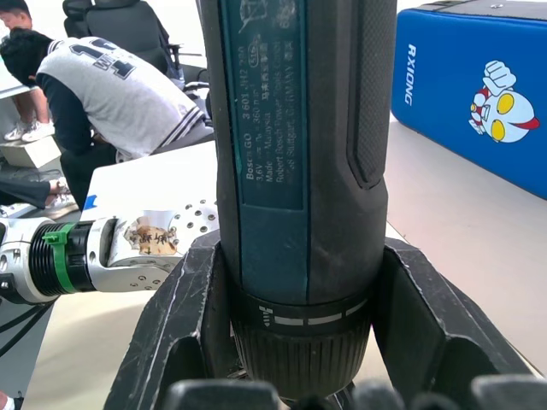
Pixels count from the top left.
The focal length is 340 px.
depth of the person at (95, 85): 1190 mm
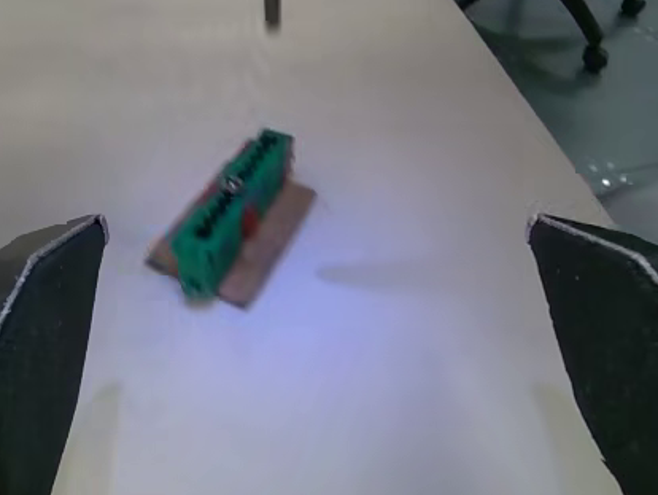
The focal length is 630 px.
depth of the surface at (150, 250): 151 mm
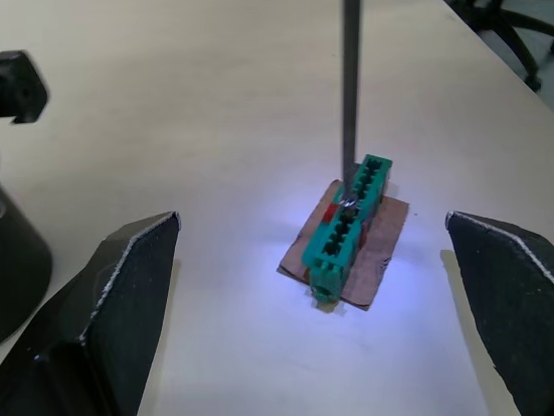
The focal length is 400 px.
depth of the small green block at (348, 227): 105 mm
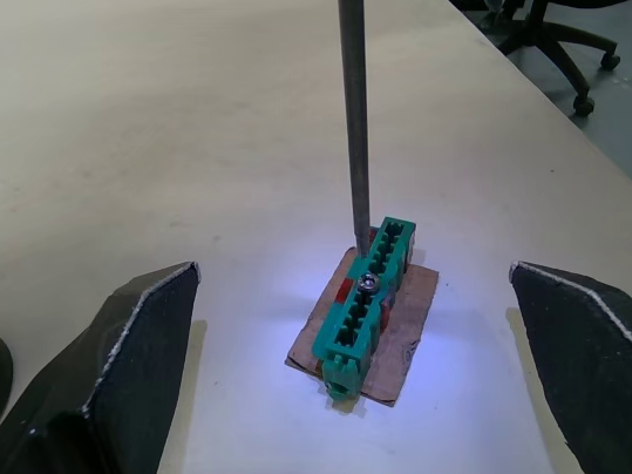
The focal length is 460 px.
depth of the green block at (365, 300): 102 mm
